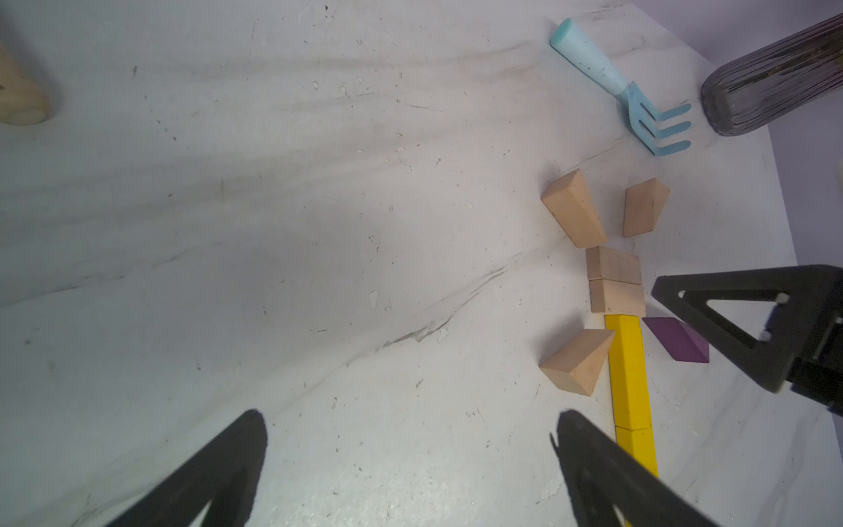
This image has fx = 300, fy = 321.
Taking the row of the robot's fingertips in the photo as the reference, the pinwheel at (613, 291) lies above it.
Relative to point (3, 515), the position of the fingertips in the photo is higher.
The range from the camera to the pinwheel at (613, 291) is 27.6 cm.
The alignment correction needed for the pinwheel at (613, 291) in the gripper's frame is 18.5 cm to the right and 6.2 cm down.
